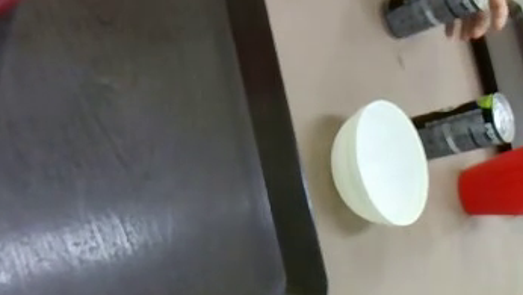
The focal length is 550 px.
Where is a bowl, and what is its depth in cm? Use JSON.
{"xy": [381, 176], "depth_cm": 46.9}
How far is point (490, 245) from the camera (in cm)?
70.9
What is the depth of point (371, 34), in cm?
56.7
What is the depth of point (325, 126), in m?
0.490
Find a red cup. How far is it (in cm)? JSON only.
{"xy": [516, 183], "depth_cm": 59.8}
